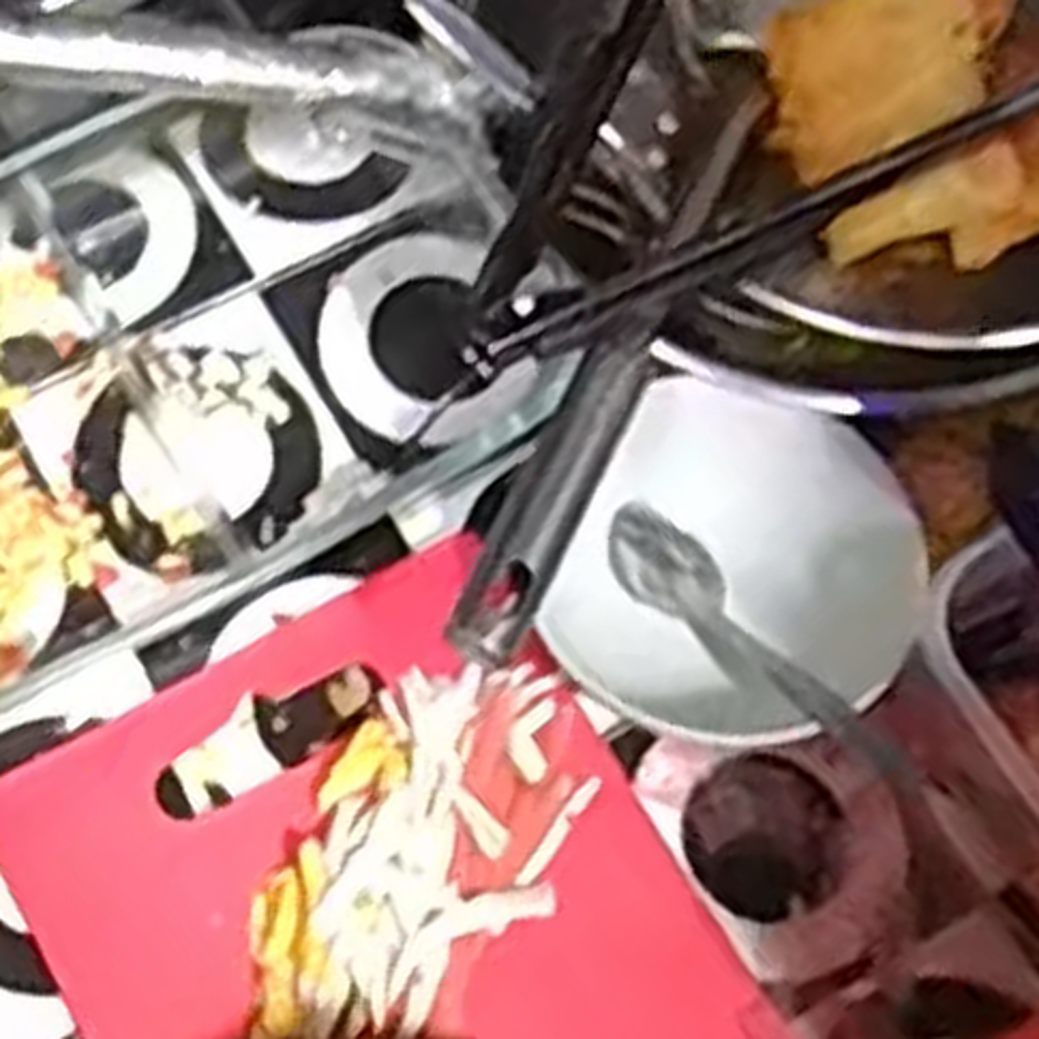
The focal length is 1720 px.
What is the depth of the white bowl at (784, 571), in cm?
55.3
